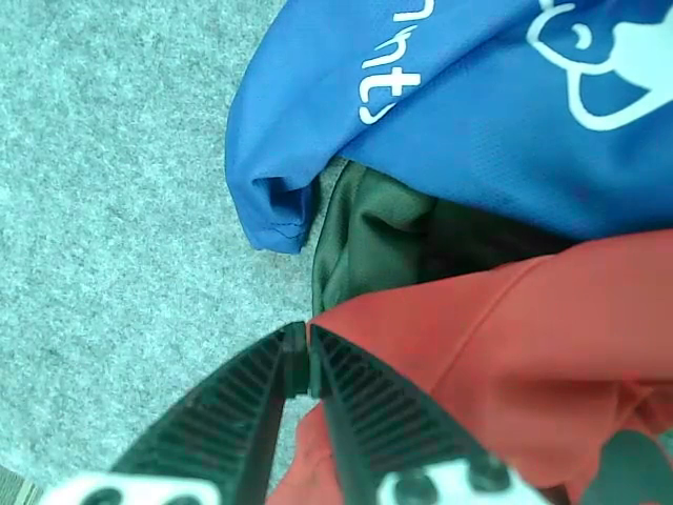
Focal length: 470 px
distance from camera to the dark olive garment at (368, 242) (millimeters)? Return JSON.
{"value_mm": 159}
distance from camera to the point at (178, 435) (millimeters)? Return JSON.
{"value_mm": 85}
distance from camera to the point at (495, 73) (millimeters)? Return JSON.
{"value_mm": 133}
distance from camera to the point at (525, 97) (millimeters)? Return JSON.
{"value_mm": 130}
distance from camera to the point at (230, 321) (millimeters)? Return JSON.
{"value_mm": 221}
